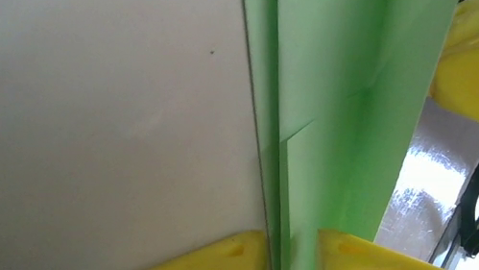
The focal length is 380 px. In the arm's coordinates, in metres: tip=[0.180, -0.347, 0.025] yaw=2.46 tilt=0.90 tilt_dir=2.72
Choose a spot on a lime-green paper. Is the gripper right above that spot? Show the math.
Lime-green paper: at (348, 19)
Going straight down, the gripper lands at: (264, 236)
Error right in the image ≈ 0.031 m
Error up in the image ≈ 0.055 m
Image right, in the arm's axes = (cos(yaw), sin(yaw)) = (cos(2.46), sin(2.46)) = (-0.777, 0.630)
Image up, in the arm's axes = (-sin(yaw), cos(yaw)) = (-0.630, -0.777)
Move = error right · image right + error up · image up = 0.031 · (-0.777, 0.630) + 0.055 · (-0.630, -0.777) = (-0.059, -0.023) m
Goal = tip + move = (0.180, -0.347) + (-0.059, -0.023) = (0.121, -0.370) m
Distance to move = √((-0.059)² + (-0.023)²) = 0.063 m
Lined up (within 0.02 m)? 0.063 ≥ 0.02, so no
